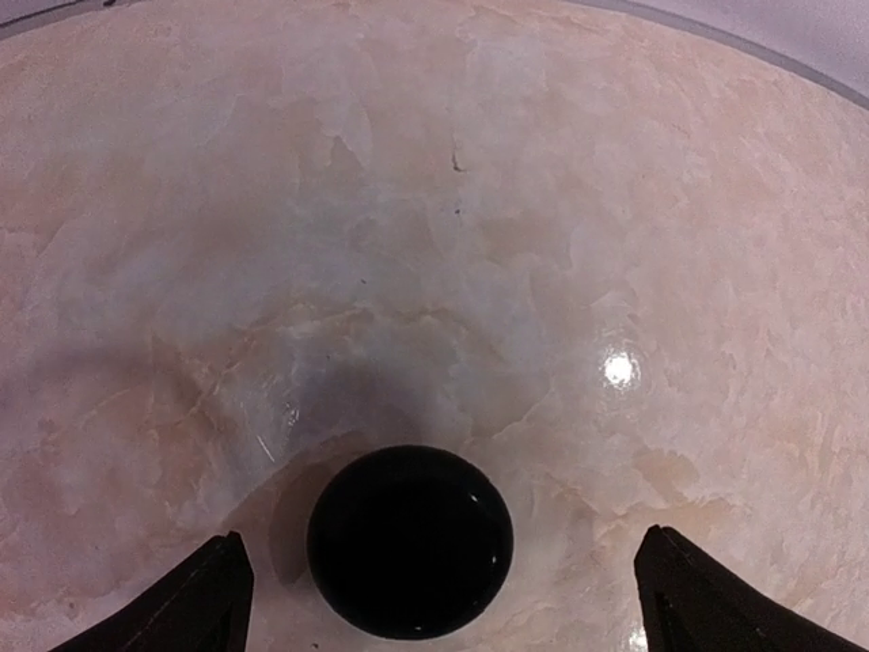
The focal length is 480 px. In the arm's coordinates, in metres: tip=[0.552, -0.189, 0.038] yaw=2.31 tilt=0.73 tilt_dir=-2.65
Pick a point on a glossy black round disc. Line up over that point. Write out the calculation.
Glossy black round disc: at (409, 529)
Spot straight below the gripper: (437, 559)
Offset right in the picture ~ -0.007 m
Offset up in the picture ~ 0.007 m
Picture right, in the arm's axes = (cos(yaw), sin(yaw)) = (cos(2.31), sin(2.31)) = (-0.674, 0.739)
Picture up, in the arm's axes = (-sin(yaw), cos(yaw)) = (-0.739, -0.674)
Move = offset right * picture right + offset up * picture up = -0.007 * (-0.674, 0.739) + 0.007 * (-0.739, -0.674) = (0.000, -0.010) m
Goal = tip + move = (0.552, -0.189) + (0.000, -0.010) = (0.552, -0.199) m
Length of the move = sqrt(0.000**2 + (-0.010)**2) = 0.010 m
Lined up before the move (within 0.02 m)? 0.010 < 0.02, so yes
